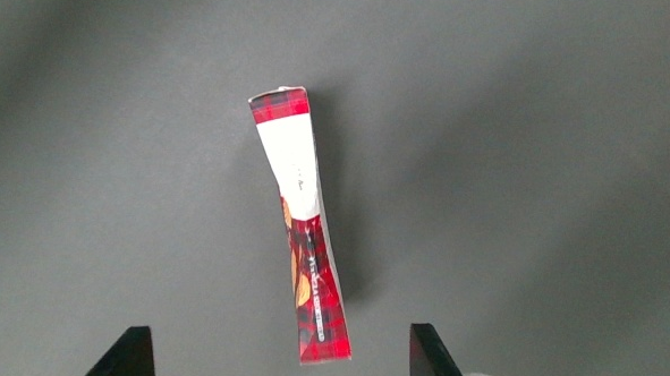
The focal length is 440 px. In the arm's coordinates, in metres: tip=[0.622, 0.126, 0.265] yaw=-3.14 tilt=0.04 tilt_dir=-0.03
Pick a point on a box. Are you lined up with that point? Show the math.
Box: at (305, 263)
Spot straight below the gripper: (300, 227)
Gap right in the image ≈ 0.003 m
Gap up in the image ≈ -0.027 m
Image right, in the arm's axes = (cos(yaw), sin(yaw)) = (cos(-3.14), sin(-3.14)) = (-1.000, -0.002)
Image up, in the arm's axes = (-sin(yaw), cos(yaw)) = (0.002, -1.000)
Move = gap right × image right + gap up × image up = 0.003 × (-1.000, -0.002) + (-0.027) × (0.002, -1.000) = (-0.003, 0.027) m
Goal = tip + move = (0.622, 0.126) + (-0.003, 0.027) = (0.619, 0.153) m
Distance to move = √((-0.003)² + 0.027²) = 0.027 m
Lined up (within 0.02 m)? 0.027 ≥ 0.02, so no
